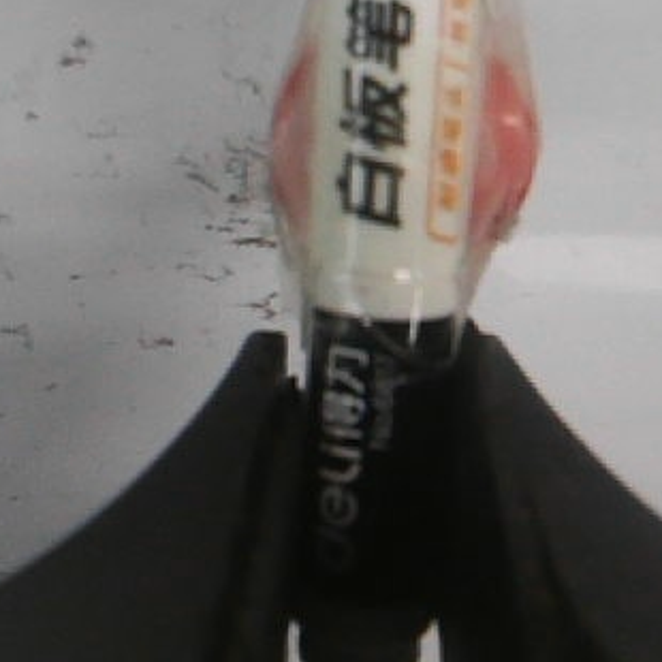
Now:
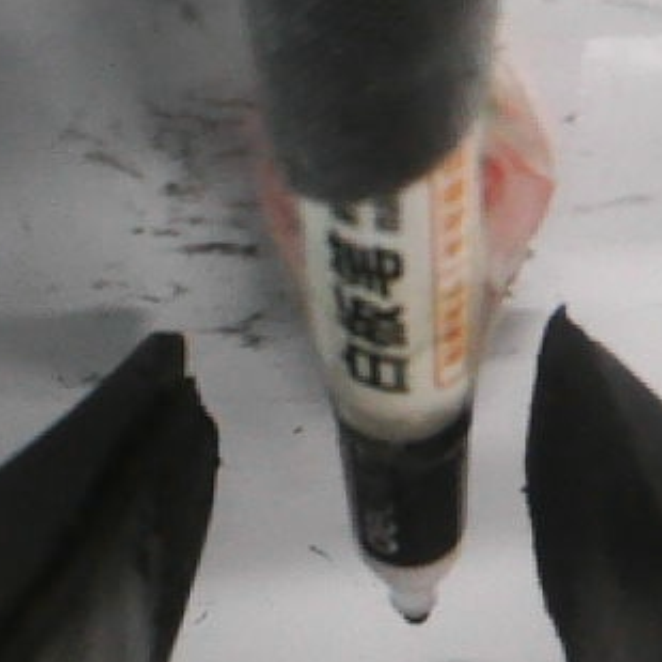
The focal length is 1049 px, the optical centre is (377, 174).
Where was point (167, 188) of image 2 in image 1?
[231, 197]
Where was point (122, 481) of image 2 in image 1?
on the gripper
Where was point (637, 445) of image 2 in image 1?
on the gripper
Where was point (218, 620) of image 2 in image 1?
hidden
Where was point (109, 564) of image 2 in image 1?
on the gripper
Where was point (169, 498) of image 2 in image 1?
on the gripper
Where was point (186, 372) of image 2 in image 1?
on the gripper
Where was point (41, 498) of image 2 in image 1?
on the gripper
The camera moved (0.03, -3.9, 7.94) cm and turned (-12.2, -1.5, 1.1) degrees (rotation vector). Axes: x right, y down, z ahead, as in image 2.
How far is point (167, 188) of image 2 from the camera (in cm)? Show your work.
Same point in image 1: (231, 197)
Lens distortion: small
Corrected for the turn = (231, 197) rotated by (12.2, 1.5, -1.1) degrees = (255, -26)
Disparity in y = -26 − 188 = -214 px
Pixels from centre = -26 − 174 = -200 px
Depth = (focal length × move down − pixels from centre × move ahead) / disparity = (1049 × (-3.9) − (-200) × 7.94) / (-214) = (-4091.1 − (-1588)) / (-214) = -2503.1 / (-214) = 11.7 cm
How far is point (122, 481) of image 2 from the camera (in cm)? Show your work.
Same point in image 1: it moves with the camera, so can't triangulate
Depth by eye ≈ 8.0 cm
